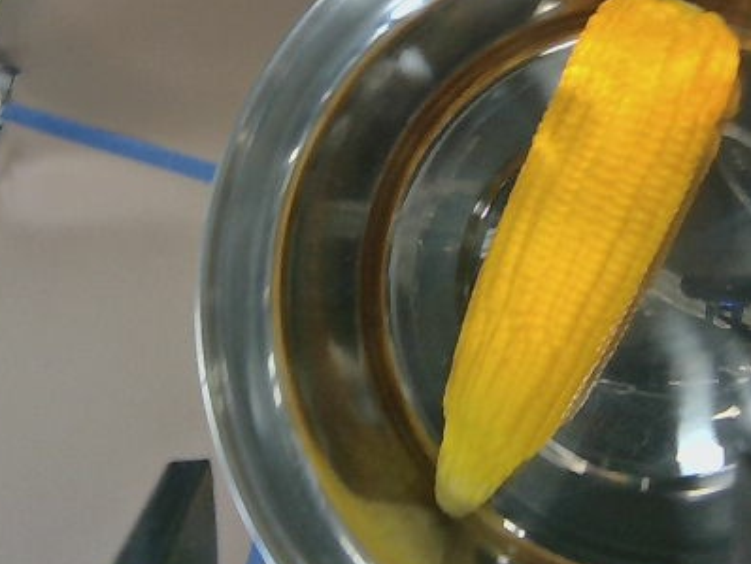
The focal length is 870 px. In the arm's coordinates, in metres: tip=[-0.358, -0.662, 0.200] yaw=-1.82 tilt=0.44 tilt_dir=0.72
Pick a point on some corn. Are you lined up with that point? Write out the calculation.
Corn: at (627, 138)
Where the gripper would land: (582, 397)
Offset right in the picture: about 0.021 m
Offset up in the picture: about 0.077 m
Picture right, in the arm's axes = (cos(yaw), sin(yaw)) = (cos(-1.82), sin(-1.82)) = (-0.247, -0.969)
Picture up, in the arm's axes = (-sin(yaw), cos(yaw)) = (0.969, -0.247)
Move = offset right * picture right + offset up * picture up = 0.021 * (-0.247, -0.969) + 0.077 * (0.969, -0.247) = (0.069, -0.039) m
Target = tip + move = (-0.358, -0.662) + (0.069, -0.039) = (-0.289, -0.701) m
Length of the move = sqrt(0.069^2 + (-0.039)^2) = 0.079 m
Lined up (within 0.02 m)? 0.079 >= 0.02, so no
